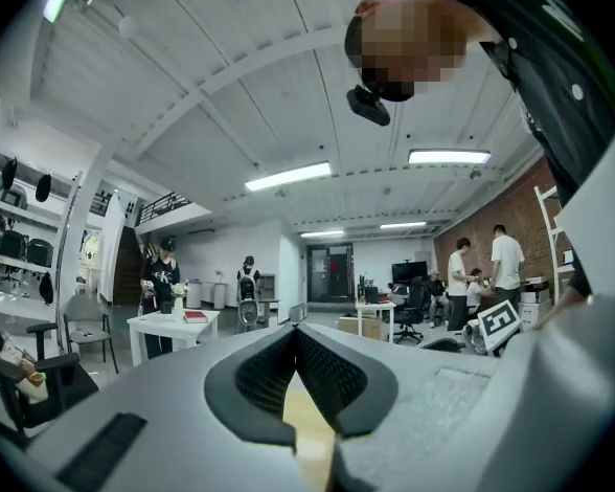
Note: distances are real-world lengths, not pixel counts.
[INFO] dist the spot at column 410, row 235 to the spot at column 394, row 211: 2.10m.
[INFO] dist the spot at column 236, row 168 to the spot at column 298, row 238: 3.71m.
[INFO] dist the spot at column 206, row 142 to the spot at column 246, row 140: 0.60m.
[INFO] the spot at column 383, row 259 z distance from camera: 5.69m.
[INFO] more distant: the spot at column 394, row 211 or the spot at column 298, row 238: The spot at column 298, row 238.
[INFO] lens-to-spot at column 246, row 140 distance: 1.82m.
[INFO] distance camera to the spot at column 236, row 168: 2.34m.
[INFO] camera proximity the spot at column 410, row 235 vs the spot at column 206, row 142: The spot at column 206, row 142.
